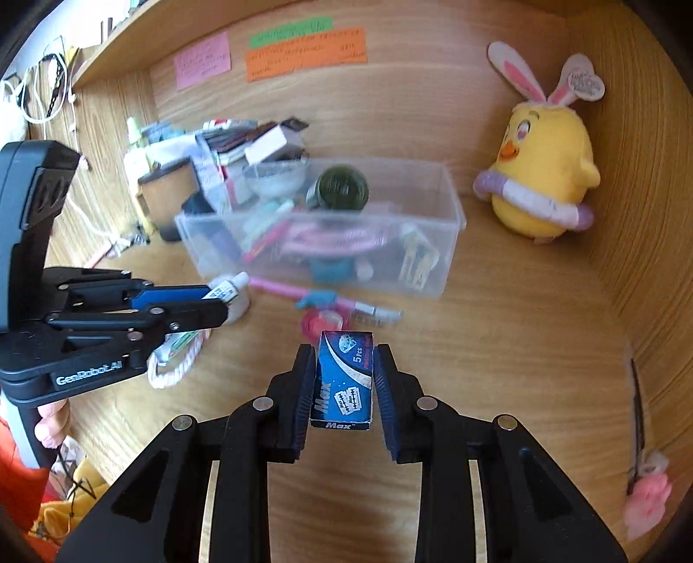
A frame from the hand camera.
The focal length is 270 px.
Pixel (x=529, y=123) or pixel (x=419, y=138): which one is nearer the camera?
pixel (x=529, y=123)
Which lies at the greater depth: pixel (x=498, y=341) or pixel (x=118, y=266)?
pixel (x=118, y=266)
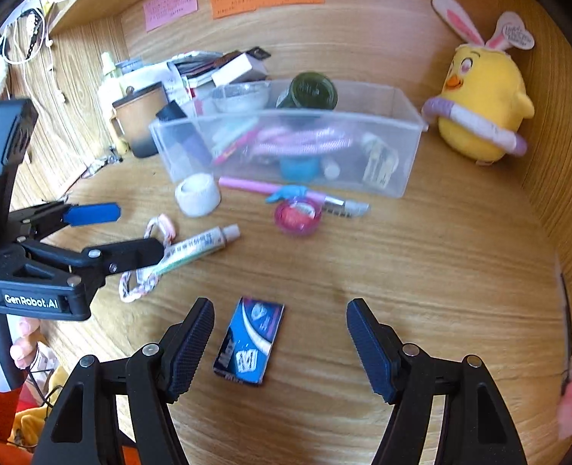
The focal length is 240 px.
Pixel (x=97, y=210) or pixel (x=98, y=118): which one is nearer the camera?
pixel (x=97, y=210)
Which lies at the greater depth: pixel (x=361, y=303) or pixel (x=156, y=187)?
pixel (x=156, y=187)
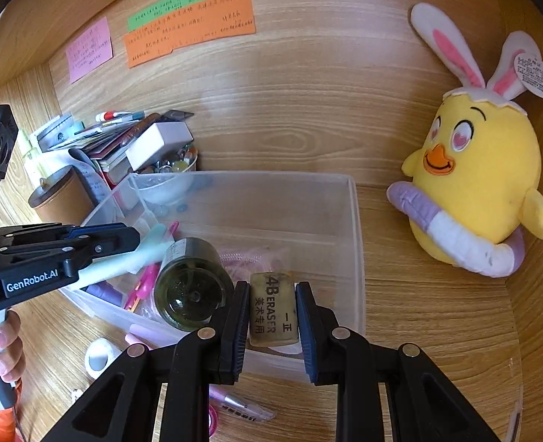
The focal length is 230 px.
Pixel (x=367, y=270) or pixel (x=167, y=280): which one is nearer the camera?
pixel (x=167, y=280)
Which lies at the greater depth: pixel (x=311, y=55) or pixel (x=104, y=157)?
pixel (x=104, y=157)
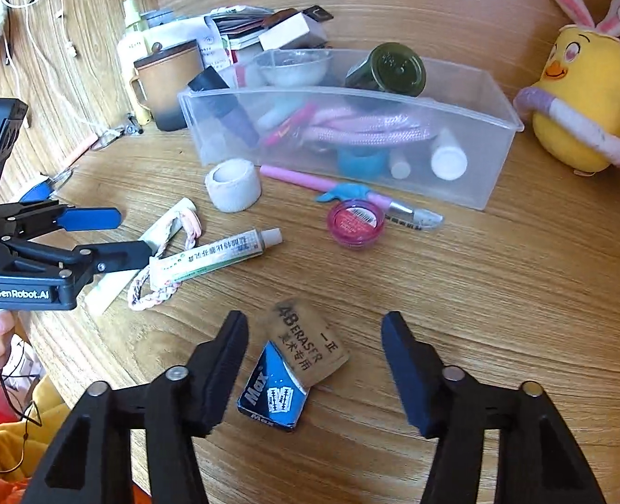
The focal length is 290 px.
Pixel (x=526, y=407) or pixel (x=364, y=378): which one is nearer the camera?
pixel (x=526, y=407)
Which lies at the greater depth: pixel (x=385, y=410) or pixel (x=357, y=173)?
pixel (x=357, y=173)
